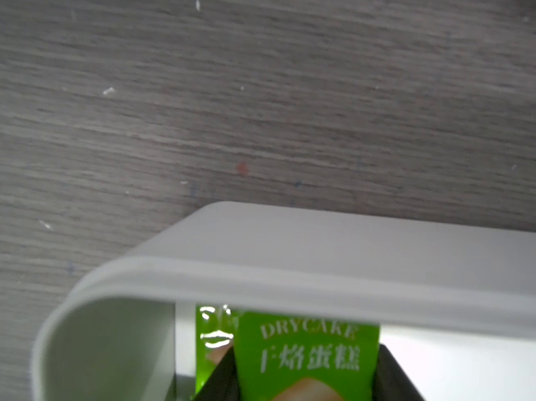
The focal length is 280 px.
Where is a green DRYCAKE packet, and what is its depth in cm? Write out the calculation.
Position in the image: (307, 361)
Opposite edges: (240, 385), (372, 397)
Apparent size = √((372 − 240)² + (397 − 385)²) = 133 px
Physical size ≈ 3.2 cm
Distance = focal length × physical size / apparent size = 280 × 3.2 / 133 = 6.7 cm
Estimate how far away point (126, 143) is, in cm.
9.9
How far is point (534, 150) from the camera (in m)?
0.096
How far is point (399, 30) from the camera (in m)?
0.090
